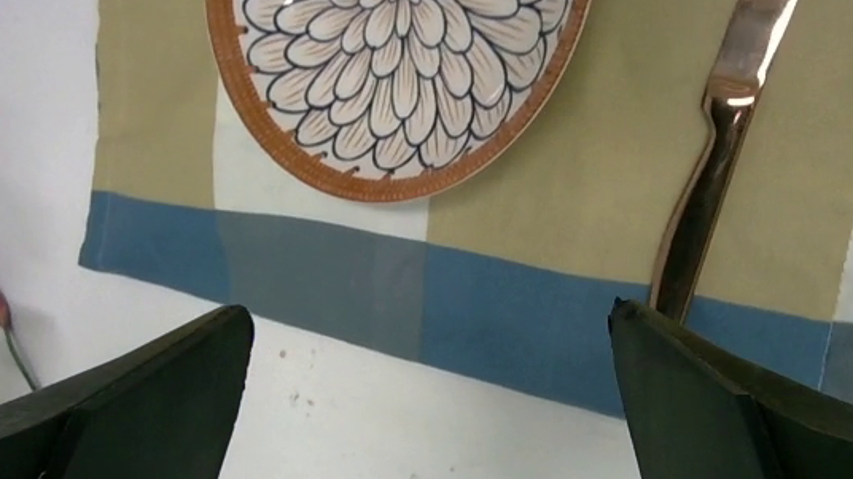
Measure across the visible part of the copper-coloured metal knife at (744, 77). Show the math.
Physical size ≈ 1.9 cm
Edge pixels: (713, 66), (763, 84)
Size in the image = √((763 − 713)² + (84 − 66)²) = 53 px
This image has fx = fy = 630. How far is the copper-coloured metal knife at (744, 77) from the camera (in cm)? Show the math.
Depth = focal length × physical size ÷ size in the image = 630 × 1.9 ÷ 53 = 22.6 cm
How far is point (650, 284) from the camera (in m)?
0.26
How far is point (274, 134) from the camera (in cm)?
31.6
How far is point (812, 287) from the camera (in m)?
0.23
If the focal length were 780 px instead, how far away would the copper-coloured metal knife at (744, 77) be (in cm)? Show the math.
Depth = focal length × physical size ÷ size in the image = 780 × 1.9 ÷ 53 = 28.0 cm
